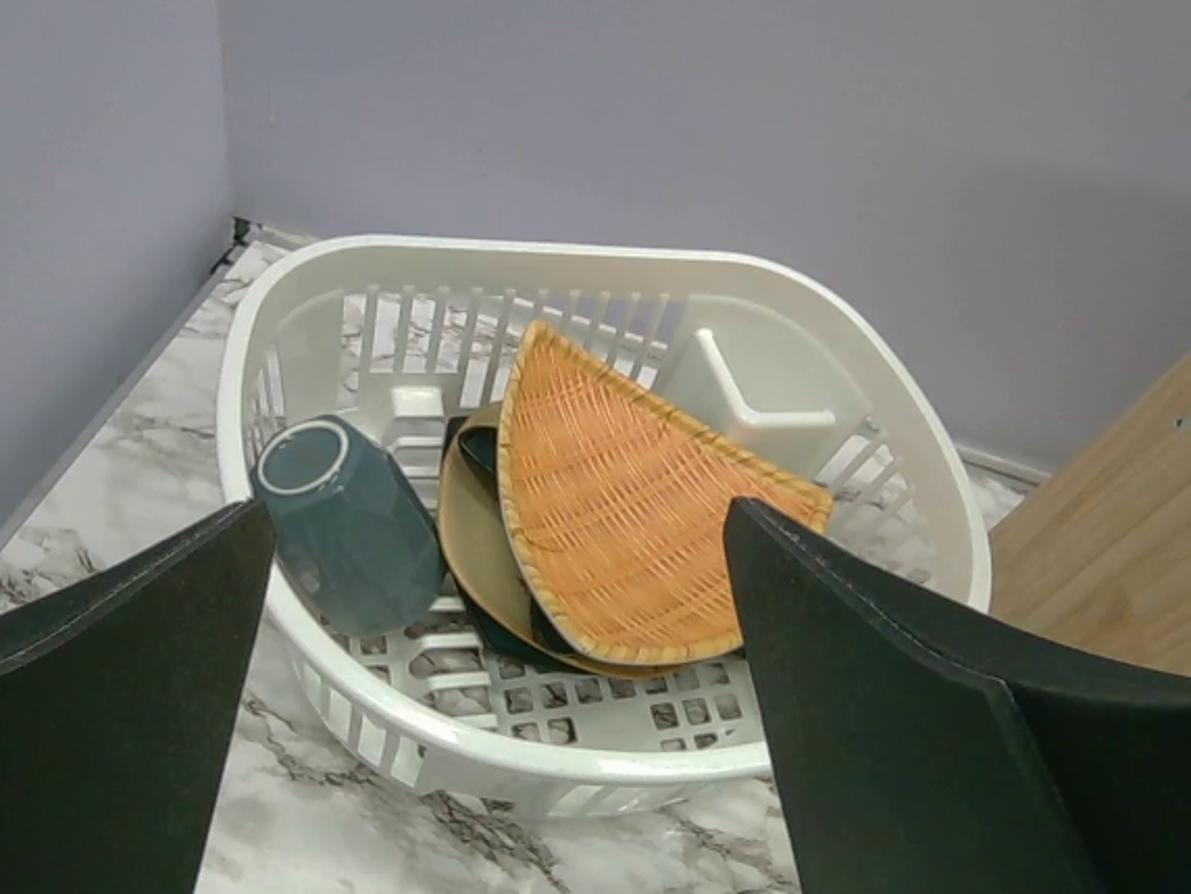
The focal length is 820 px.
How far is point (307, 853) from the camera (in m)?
0.410
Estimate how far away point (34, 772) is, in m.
0.079
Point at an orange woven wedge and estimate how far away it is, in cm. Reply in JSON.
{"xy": [615, 484], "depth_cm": 52.0}
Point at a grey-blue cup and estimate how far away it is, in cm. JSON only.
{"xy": [361, 553], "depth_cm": 40.5}
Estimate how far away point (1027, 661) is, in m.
0.074
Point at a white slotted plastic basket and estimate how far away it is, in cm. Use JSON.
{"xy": [388, 332], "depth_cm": 53.9}
